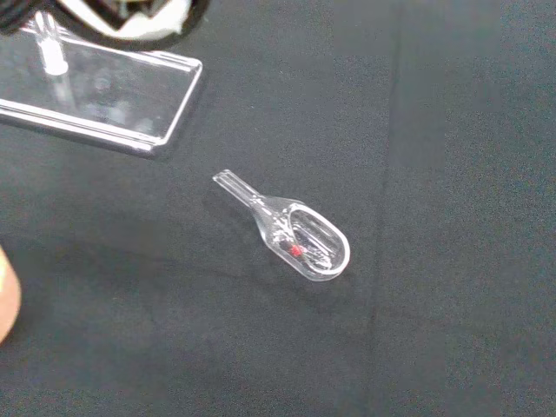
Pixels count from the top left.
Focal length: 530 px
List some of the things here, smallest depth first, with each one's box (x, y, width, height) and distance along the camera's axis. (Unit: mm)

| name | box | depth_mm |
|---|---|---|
| clear glass scoop | [213, 170, 137, 111] | 331 |
| clear plastic tray | [0, 23, 202, 133] | 400 |

